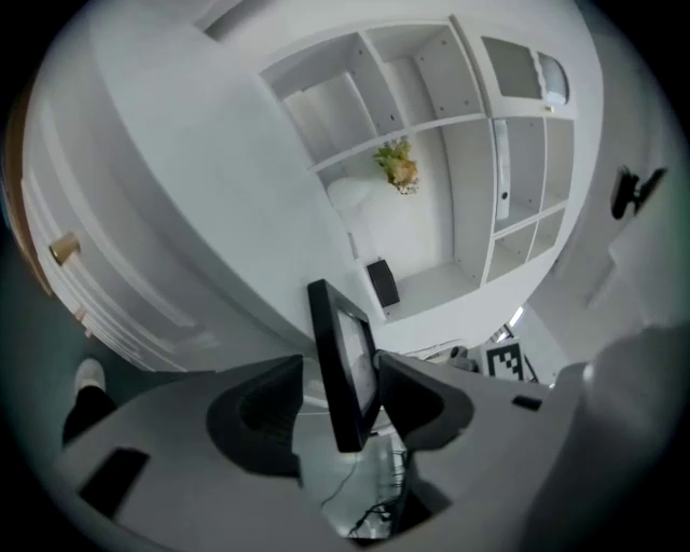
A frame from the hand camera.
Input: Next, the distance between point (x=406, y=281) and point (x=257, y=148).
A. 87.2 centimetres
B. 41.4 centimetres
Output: A
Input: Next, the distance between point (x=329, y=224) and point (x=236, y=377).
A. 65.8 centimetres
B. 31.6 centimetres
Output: B
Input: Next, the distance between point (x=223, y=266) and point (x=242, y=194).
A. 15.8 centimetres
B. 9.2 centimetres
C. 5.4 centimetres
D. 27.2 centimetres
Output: C
